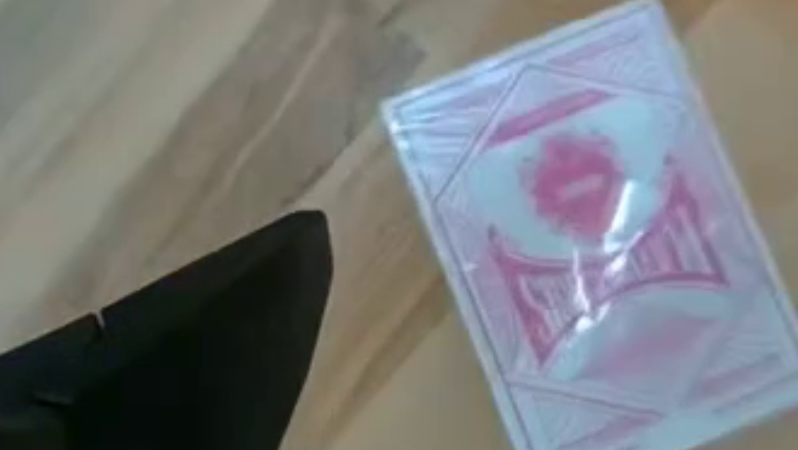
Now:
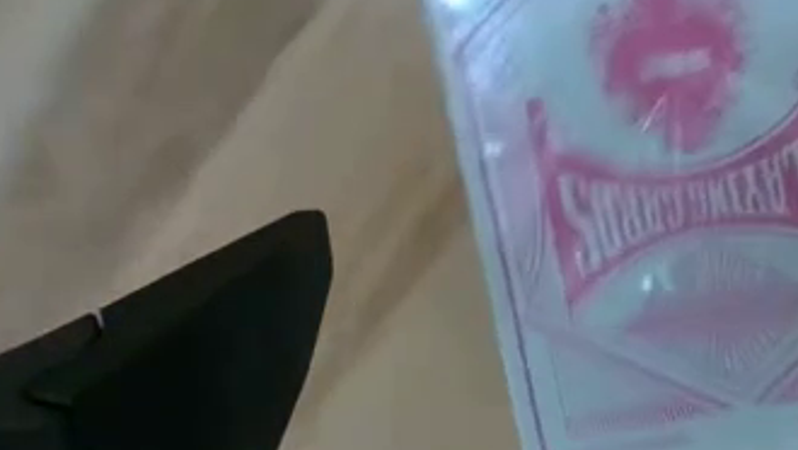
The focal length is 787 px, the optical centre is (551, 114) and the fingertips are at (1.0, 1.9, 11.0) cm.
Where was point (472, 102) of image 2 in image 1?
[449, 236]
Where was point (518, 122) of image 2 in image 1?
[483, 244]
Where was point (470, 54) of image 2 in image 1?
[442, 205]
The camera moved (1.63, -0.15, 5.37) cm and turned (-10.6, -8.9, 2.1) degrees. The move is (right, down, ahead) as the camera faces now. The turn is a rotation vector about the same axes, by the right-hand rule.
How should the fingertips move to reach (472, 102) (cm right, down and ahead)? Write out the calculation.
In image 1: (449, 236)
Lens distortion: small
With the camera's turn undone = (449, 236) rotated by (10.6, 8.9, -2.1) degrees = (574, 90)
Shift in x = 574 - 472 = 102 px
Pixels from centre = 574 - 551 = 23 px
Depth = (focal length * move right - pixels from centre * move ahead) / shift = (787 * 1.63 - 23 * 5.37) / 102 = (1282.81 - 123.51) / 102 = 1159.3 / 102 = 11.4 cm
Right of the camera = (x - centre x) * depth / focal length = (472 - 551) * 11.4 / 787 = -1.1 cm
Down from the camera = (y - centre y) * depth / focal length = (102 - 114) * 11.4 / 787 = -0.2 cm
From the fingertips = (right, down, depth) - fingertips = (-1.1, -0.2, 11.4) - (1.0, 1.9, 11.0) = (-2.1, -2.1, 0.4) cm
Is that point where the fingertips would close? no
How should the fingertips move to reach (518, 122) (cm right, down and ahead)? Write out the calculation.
In image 1: (483, 244)
Lens distortion: small
With the camera's turn undone = (483, 244) rotated by (10.6, 8.9, -2.1) degrees = (608, 97)
Shift in x = 608 - 518 = 90 px
Pixels from centre = 608 - 551 = 57 px
Depth = (focal length * move right - pixels from centre * move ahead) / shift = (787 * 1.63 - 57 * 5.37) / 90 = (1282.81 - 306.09) / 90 = 976.72 / 90 = 10.9 cm
Right of the camera = (x - centre x) * depth / focal length = (518 - 551) * 10.9 / 787 = -0.5 cm
Down from the camera = (y - centre y) * depth / focal length = (122 - 114) * 10.9 / 787 = 0.1 cm
From the fingertips = (right, down, depth) - fingertips = (-0.5, 0.1, 10.9) - (1.0, 1.9, 11.0) = (-1.5, -1.8, -0.1) cm
Is that point where the fingertips would close? maybe
